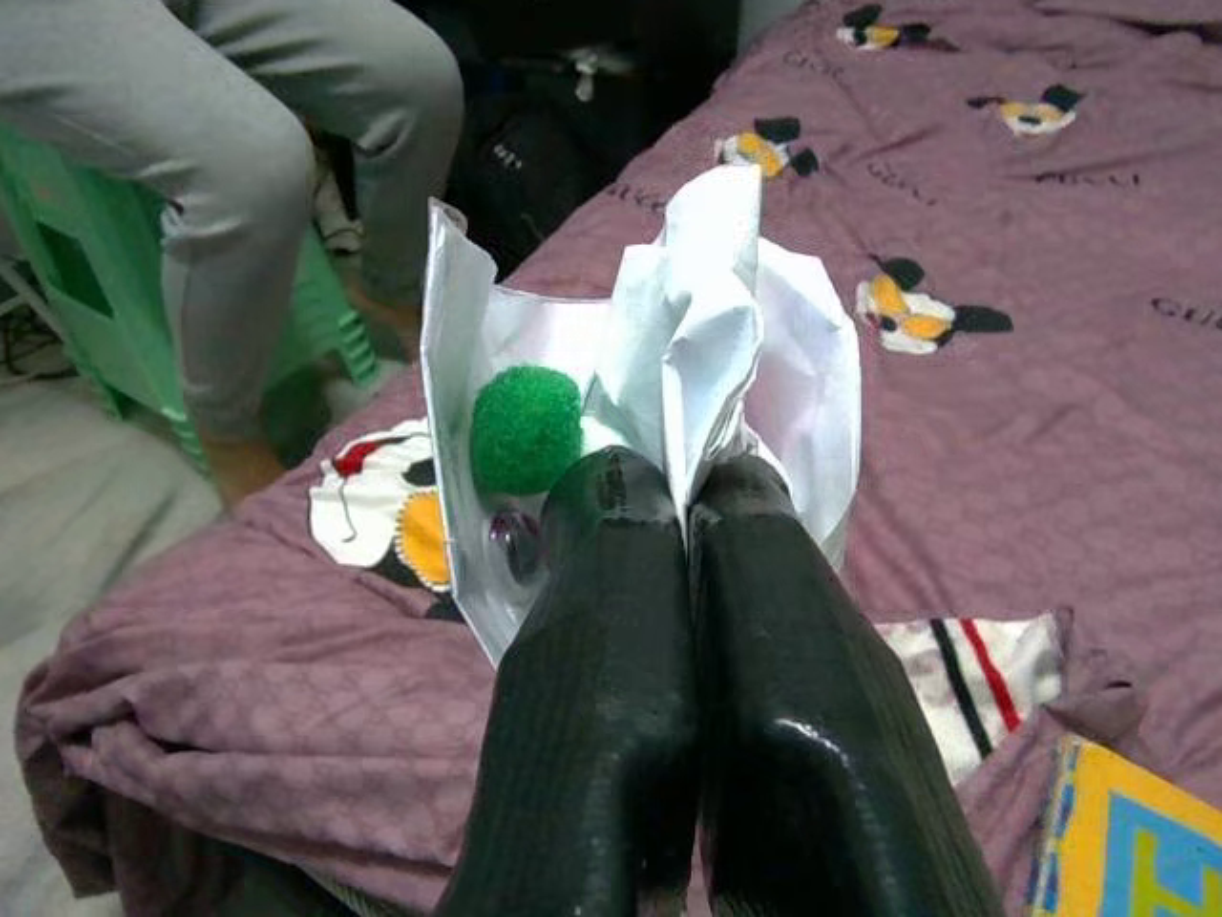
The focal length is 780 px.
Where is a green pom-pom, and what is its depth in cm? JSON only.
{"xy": [527, 411], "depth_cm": 10.5}
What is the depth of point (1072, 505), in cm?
50.4
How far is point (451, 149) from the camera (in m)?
1.003
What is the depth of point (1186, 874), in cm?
32.6
